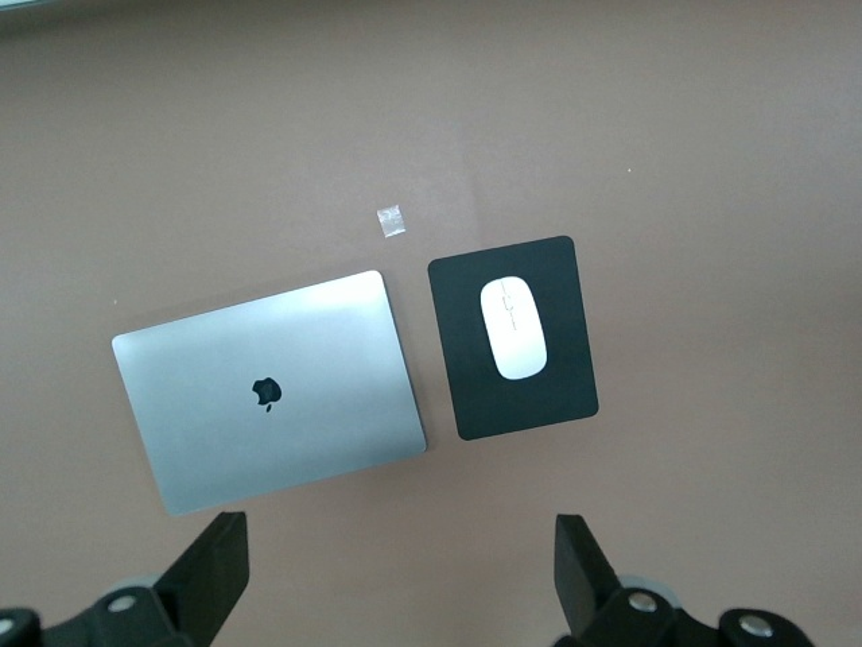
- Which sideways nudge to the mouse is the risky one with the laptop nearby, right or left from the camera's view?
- Left
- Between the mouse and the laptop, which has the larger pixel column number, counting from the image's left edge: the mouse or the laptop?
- The mouse
